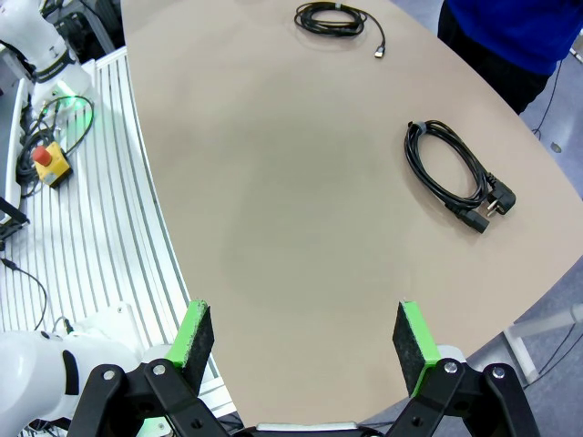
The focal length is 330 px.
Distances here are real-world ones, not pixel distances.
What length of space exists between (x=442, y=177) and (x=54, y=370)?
0.56 metres

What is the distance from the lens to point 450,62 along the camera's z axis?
0.52 metres

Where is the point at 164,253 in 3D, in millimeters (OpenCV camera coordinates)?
(-232, 48, 558)

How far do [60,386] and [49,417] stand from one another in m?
0.05

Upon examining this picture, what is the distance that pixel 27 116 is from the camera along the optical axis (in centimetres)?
75.0

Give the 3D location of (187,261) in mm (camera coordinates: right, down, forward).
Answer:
(-133, 44, 395)

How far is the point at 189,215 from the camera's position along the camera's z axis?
42.1 centimetres

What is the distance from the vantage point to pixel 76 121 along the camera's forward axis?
0.73 m

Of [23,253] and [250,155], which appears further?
[23,253]

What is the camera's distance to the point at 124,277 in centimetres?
54.6

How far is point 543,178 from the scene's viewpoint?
1.344 feet

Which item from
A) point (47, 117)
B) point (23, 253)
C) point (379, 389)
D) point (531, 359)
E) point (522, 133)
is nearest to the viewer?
point (379, 389)

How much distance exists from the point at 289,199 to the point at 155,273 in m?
0.29

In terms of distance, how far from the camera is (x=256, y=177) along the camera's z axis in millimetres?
437

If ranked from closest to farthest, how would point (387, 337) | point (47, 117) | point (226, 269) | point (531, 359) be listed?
1. point (387, 337)
2. point (226, 269)
3. point (47, 117)
4. point (531, 359)

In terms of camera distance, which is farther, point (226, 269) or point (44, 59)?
point (44, 59)

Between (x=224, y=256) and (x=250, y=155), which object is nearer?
(x=224, y=256)

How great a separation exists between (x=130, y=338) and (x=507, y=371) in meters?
0.55

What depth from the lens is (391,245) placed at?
1.270 ft

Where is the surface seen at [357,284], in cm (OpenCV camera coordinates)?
(7.4, 6.7, 37.1)

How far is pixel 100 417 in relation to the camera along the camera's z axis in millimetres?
66

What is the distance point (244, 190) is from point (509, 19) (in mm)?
628

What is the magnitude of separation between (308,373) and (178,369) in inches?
10.71
